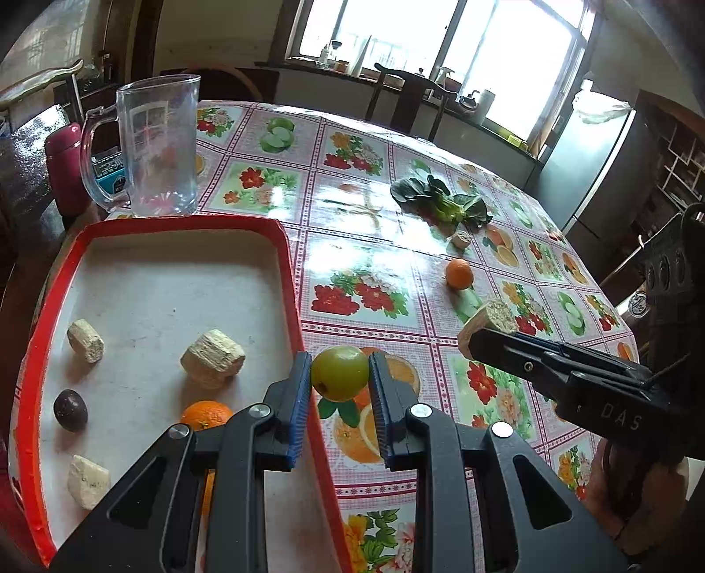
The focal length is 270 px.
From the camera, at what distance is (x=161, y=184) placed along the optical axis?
206 mm

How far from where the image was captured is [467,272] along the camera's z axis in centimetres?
26.6

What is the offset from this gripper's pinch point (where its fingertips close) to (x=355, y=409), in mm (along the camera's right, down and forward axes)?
(12, 48, 43)

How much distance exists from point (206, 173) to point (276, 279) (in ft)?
0.660

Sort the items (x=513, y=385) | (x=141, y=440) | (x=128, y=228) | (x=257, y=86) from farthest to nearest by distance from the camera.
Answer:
(x=257, y=86) → (x=513, y=385) → (x=128, y=228) → (x=141, y=440)

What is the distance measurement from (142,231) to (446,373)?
30.1cm

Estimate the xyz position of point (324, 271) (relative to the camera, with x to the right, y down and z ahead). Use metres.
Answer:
(-0.013, -0.017, 0.251)

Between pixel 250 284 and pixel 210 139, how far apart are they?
25.1 cm

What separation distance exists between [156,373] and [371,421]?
0.151 m

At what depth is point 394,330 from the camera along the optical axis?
0.744ft

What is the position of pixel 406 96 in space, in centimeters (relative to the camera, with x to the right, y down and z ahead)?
(35.6, -100.8, 113.0)

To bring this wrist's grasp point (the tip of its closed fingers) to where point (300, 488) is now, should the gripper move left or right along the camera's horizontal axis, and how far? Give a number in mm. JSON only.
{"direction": "left", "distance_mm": 22}

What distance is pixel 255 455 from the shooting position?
6.4 cm

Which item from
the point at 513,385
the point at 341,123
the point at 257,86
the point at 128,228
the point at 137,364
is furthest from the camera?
the point at 257,86

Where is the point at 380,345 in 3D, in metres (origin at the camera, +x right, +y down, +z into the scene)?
(0.034, 0.045, 0.214)

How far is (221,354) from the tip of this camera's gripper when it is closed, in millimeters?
67

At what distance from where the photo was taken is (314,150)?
1.210 ft

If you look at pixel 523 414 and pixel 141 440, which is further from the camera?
pixel 523 414

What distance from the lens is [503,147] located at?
4.367 feet

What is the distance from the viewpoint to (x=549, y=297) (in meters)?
0.340

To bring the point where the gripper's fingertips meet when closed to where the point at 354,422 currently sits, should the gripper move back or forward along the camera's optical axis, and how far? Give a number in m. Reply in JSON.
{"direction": "forward", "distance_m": 0.037}

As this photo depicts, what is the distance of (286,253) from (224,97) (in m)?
1.586

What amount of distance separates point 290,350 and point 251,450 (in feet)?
0.410

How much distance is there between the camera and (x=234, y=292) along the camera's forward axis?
207mm

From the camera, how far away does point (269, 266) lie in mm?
230

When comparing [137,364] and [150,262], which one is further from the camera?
[150,262]
